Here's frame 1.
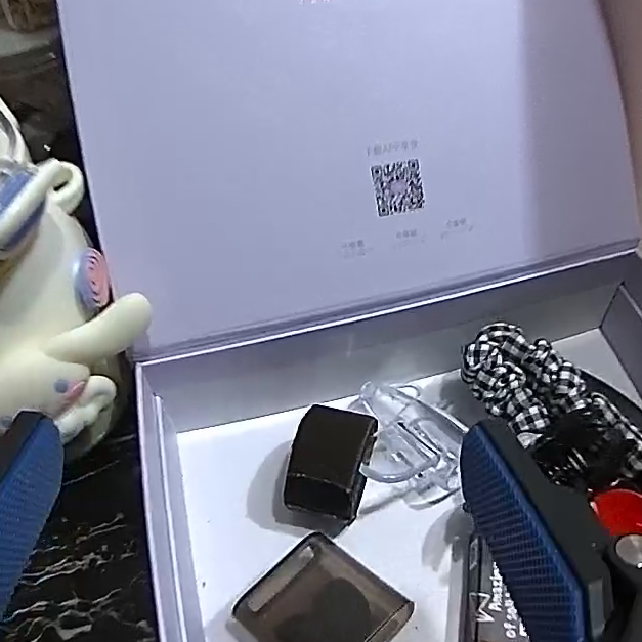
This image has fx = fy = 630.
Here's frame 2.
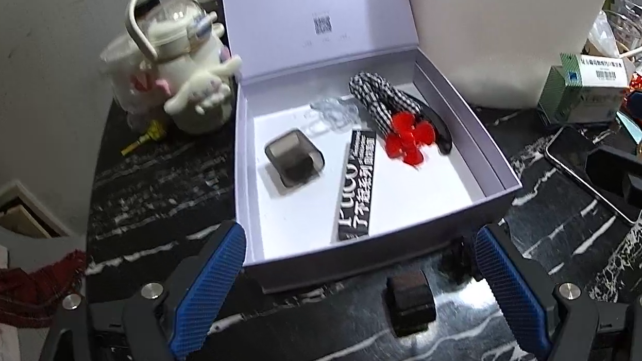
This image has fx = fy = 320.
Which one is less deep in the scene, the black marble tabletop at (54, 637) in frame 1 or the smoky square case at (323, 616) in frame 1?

smoky square case

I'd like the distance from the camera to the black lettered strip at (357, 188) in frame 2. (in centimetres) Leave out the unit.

27.9

